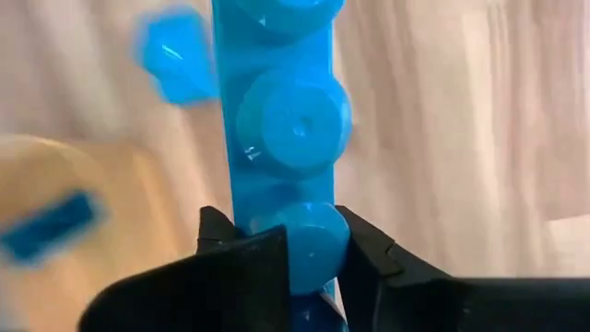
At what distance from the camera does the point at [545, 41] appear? ~20.7 centimeters
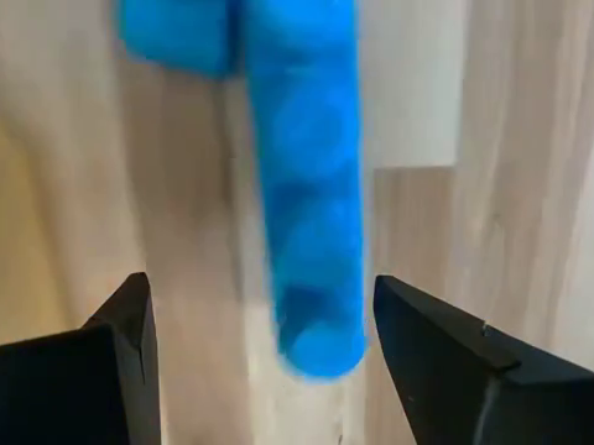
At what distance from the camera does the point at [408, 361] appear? ~8.7 centimeters
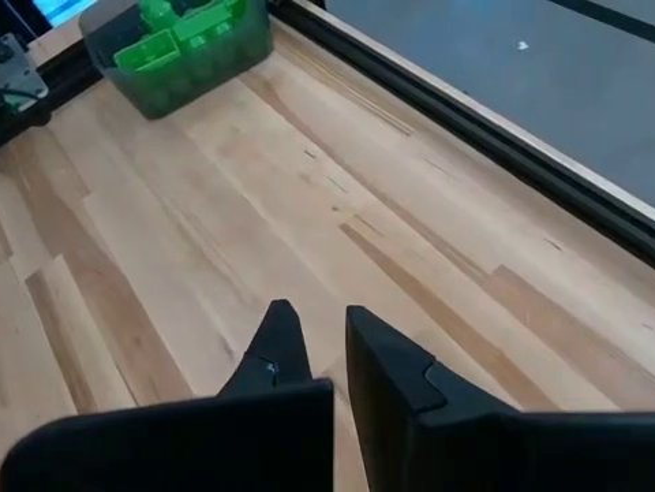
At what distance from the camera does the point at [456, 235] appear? ~36.9 centimeters
